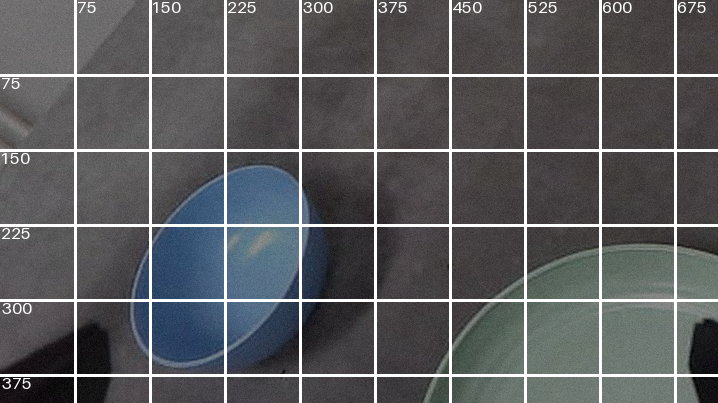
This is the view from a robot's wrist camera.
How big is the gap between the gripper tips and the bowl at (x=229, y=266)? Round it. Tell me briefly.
Roughly 43 cm.

